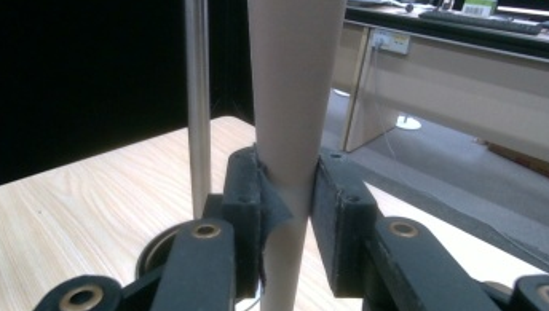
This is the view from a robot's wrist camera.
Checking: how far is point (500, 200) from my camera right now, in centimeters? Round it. about 165 centimeters
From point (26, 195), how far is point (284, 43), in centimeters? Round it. about 51 centimeters
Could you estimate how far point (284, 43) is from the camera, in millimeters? about 70 millimeters
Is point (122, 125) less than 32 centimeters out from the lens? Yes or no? no
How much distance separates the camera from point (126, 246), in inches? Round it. about 15 inches
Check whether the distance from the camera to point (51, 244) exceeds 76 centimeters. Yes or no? no
